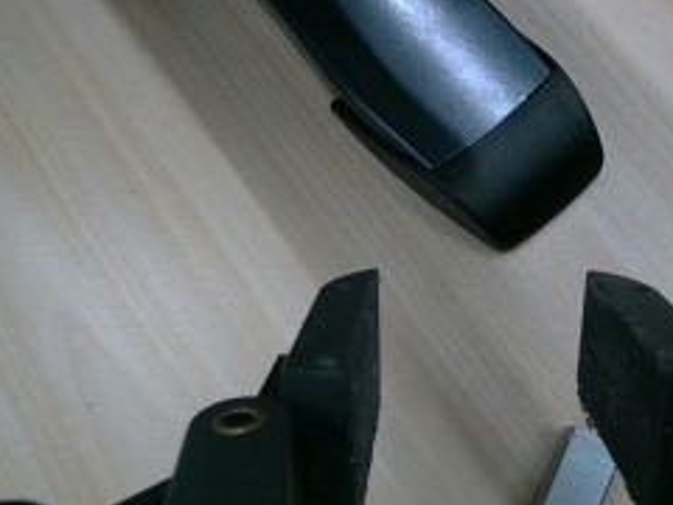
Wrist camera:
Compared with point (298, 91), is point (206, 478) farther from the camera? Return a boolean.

False

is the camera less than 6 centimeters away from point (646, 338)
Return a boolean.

False

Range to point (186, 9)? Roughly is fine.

Approx. 19 centimeters.

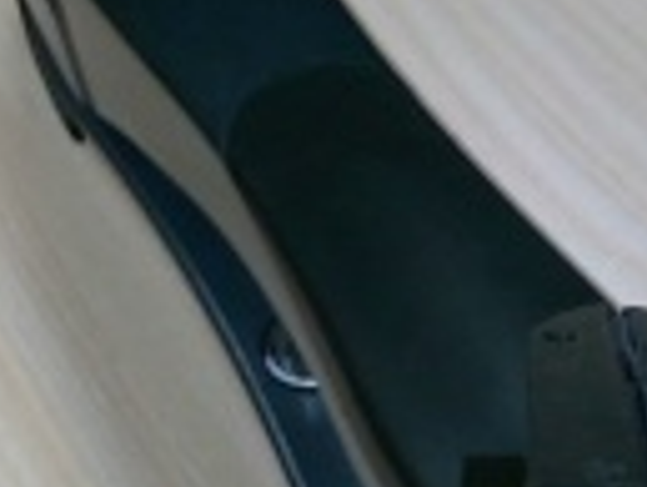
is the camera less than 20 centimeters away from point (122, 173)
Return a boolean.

False

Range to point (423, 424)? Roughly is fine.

Approx. 13 centimeters.

